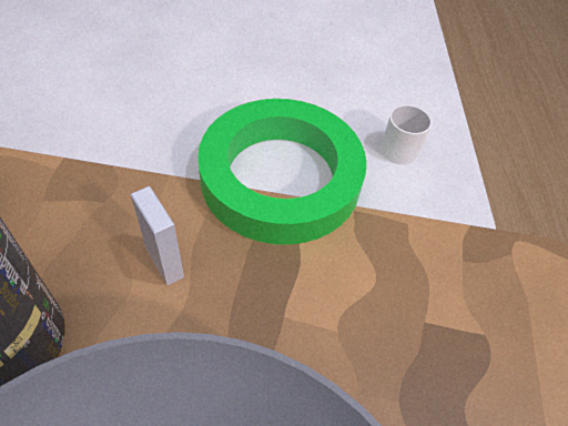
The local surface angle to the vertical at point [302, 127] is 1 deg.
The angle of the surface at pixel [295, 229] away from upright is 1 deg.
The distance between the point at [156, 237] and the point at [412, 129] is 22.0 centimetres.
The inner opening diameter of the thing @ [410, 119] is 2.8 centimetres.
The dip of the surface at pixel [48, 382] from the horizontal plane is 63 deg.
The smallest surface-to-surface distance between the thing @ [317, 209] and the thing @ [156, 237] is 3.9 centimetres.
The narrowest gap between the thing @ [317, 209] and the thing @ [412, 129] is 2.5 centimetres.
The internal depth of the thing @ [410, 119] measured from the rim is 3.0 centimetres.
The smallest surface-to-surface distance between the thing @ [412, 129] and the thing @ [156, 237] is 17.6 centimetres.
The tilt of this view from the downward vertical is 37 deg.
